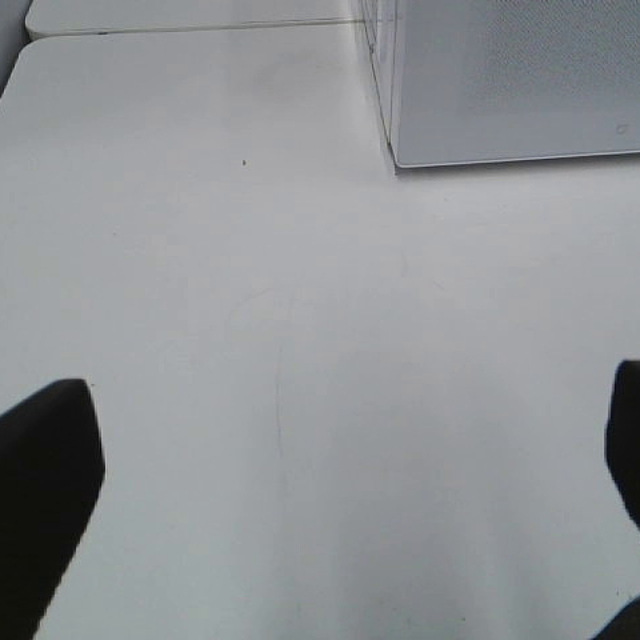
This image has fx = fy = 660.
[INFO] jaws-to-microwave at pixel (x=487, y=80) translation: Right by 10 cm, up by 5 cm and forward by 39 cm
